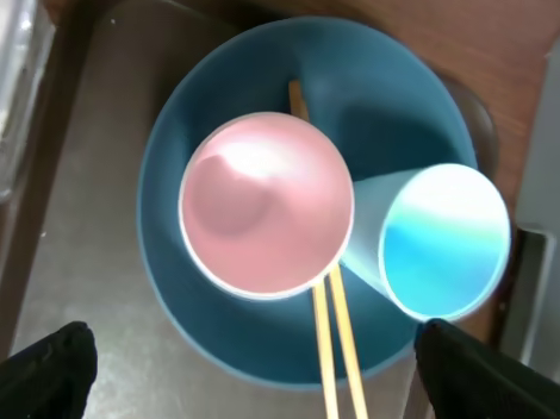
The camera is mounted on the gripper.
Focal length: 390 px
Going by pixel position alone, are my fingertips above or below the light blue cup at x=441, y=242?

Below.

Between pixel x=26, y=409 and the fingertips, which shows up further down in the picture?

Pixel x=26, y=409.

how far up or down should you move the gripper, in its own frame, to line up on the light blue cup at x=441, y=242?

Down by 1.8 inches.

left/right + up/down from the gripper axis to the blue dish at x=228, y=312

Left by 0.6 inches, then down by 3.5 inches.

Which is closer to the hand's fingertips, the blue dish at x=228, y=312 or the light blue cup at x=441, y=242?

The blue dish.

